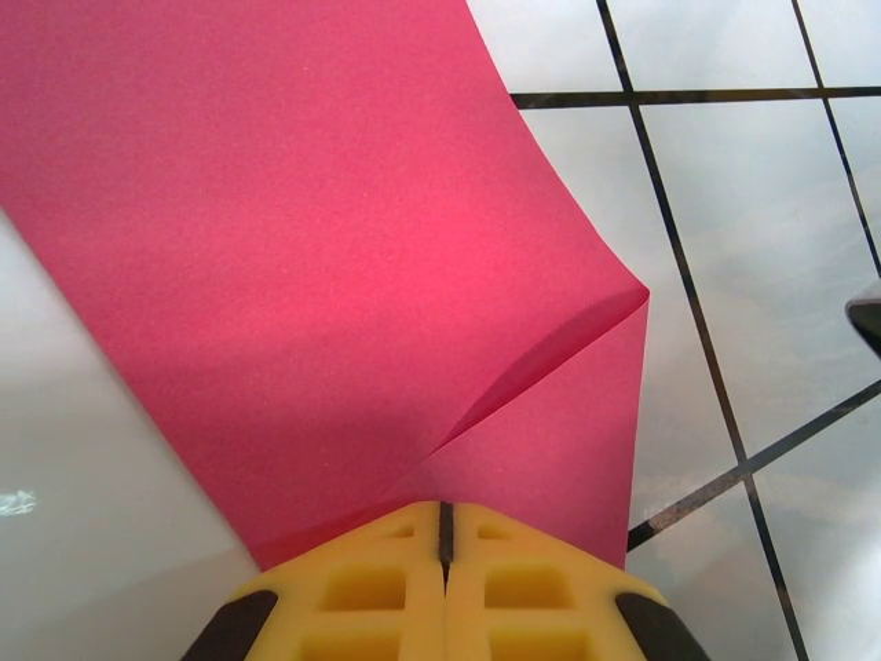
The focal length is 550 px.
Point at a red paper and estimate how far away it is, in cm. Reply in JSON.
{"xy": [295, 207], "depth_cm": 9.5}
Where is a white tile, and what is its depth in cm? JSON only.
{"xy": [750, 171], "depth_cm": 16.1}
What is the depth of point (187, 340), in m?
0.08
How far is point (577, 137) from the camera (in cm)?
13.0
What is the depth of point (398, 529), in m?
0.08
